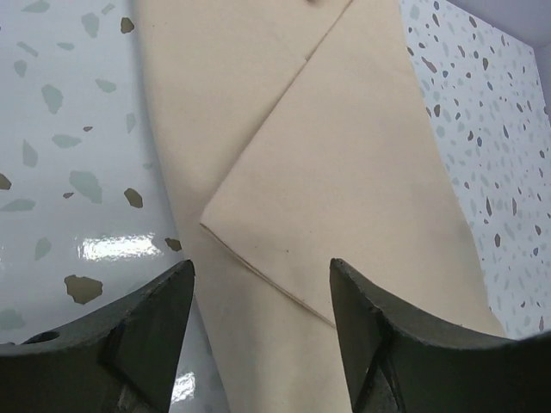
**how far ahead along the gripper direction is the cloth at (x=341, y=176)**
0.111 meters

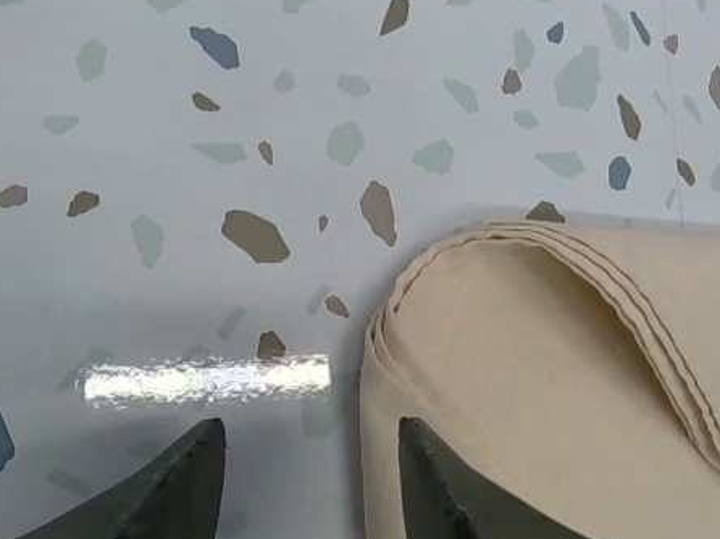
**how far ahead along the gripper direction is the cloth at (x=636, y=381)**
0.057 meters

